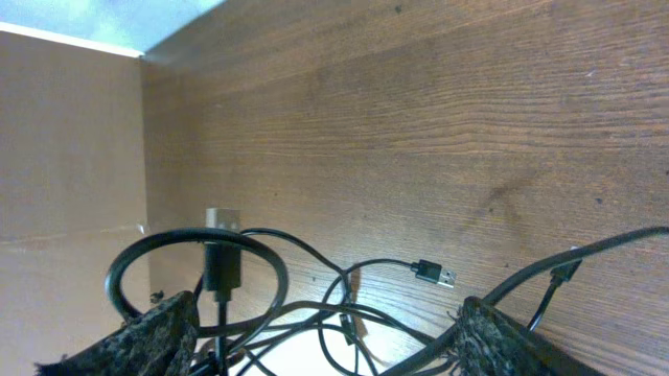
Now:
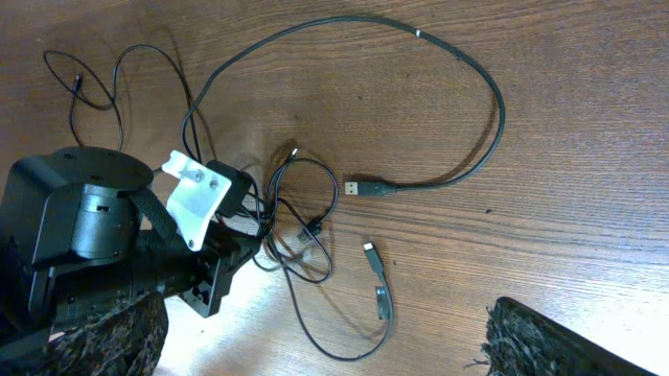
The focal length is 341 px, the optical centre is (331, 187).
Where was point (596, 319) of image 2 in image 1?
out of view
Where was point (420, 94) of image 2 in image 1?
out of view
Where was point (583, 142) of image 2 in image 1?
out of view
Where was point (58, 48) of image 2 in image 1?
[231, 114]
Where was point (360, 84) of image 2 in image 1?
[600, 182]
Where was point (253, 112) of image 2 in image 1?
[431, 196]
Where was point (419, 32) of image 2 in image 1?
out of view
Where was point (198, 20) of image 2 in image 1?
[375, 92]
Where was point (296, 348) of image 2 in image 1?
out of view
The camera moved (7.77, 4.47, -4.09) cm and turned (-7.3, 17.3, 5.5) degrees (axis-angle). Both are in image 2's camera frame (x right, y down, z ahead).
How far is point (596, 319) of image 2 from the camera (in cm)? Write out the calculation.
Match in image 1: out of view, so can't triangulate
Depth by eye ~ 26.4 cm
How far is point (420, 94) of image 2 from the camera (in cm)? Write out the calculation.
Match in image 1: out of view, so can't triangulate
Depth by eye ~ 28.7 cm
